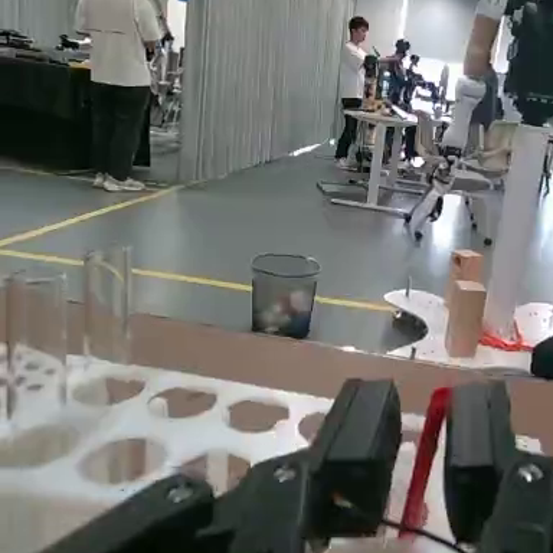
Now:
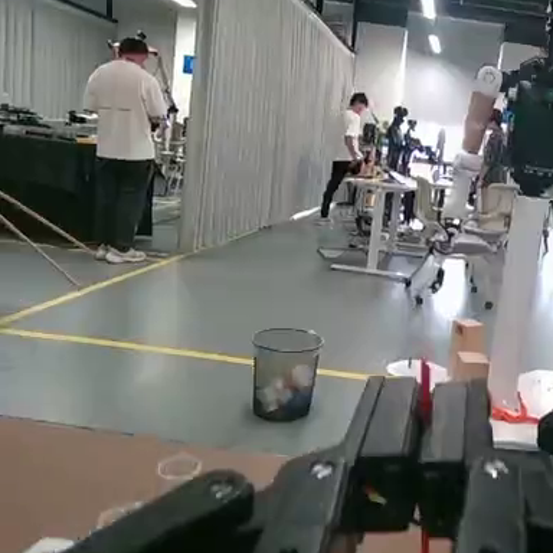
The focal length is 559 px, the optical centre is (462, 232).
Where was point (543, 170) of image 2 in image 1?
[547, 97]
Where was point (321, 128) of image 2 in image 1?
[322, 61]
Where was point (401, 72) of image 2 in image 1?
[404, 4]
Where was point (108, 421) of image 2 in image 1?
hidden
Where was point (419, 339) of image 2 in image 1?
[418, 271]
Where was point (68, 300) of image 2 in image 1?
[66, 226]
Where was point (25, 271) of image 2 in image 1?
[23, 197]
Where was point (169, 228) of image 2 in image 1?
[167, 160]
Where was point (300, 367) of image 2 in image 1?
[298, 293]
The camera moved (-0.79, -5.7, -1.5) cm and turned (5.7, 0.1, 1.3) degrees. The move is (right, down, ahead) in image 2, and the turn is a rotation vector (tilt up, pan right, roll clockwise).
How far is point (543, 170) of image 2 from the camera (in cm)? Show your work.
Same point in image 1: (547, 97)
Lens distortion: small
With the camera's turn undone = (547, 97) rotated by (-5.7, -0.1, -1.3) degrees = (542, 153)
Disparity in y = 153 - 170 = -17 px
Pixels from centre = 153 - 232 = -79 px
Depth = (focal length · move down - pixels from centre · move ahead) / disparity = (559 · (-5.7) - (-79) · (-1.5)) / (-17) = (-3186.3 - 118.5) / (-17) = -3304.8 / (-17) = 194.4 cm
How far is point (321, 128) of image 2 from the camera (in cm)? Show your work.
Same point in image 1: (322, 61)
Lens distortion: small
With the camera's turn undone = (322, 61) rotated by (-5.7, -0.1, -1.3) degrees = (321, 123)
Disparity in y = 123 - 128 = -5 px, too small to triangulate
Estimated depth ≈ 754.1 cm
